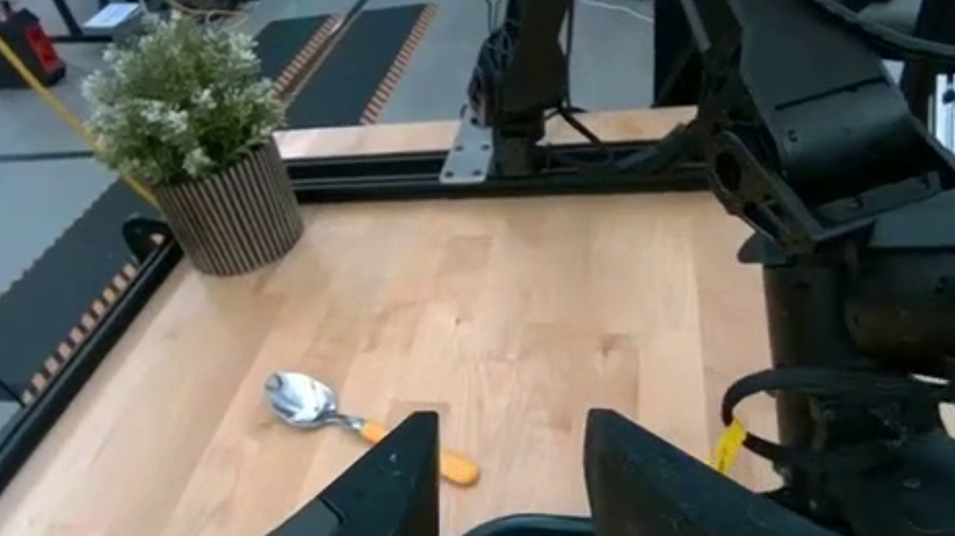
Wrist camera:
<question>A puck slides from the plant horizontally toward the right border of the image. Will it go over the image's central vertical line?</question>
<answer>yes</answer>
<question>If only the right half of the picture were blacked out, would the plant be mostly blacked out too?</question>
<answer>no</answer>
